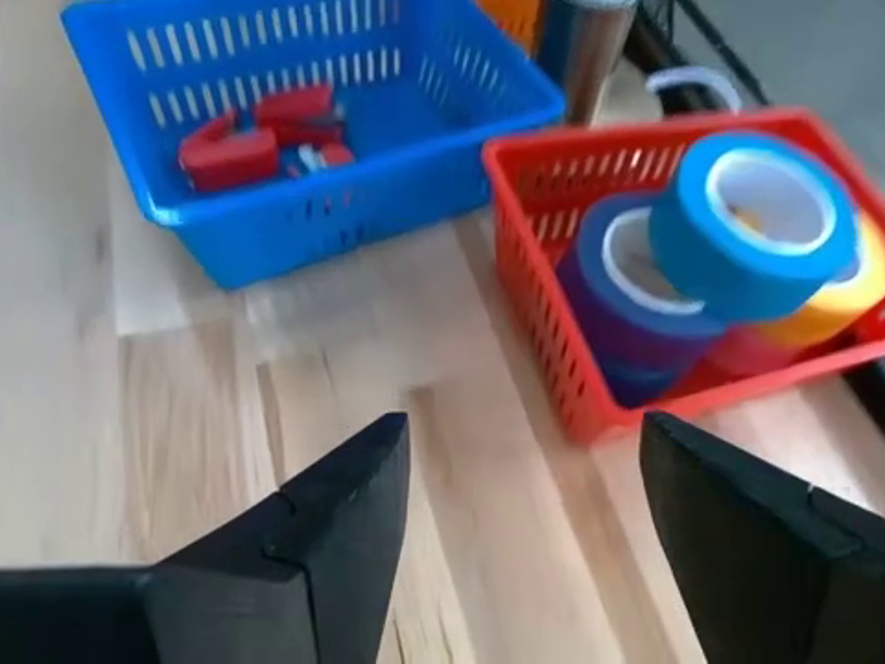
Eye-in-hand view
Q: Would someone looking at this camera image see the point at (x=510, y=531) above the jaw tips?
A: no
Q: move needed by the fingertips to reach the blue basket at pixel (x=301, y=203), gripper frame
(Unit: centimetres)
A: left 7.1, up 2.6, forward 10.8
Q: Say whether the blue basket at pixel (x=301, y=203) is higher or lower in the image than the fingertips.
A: higher
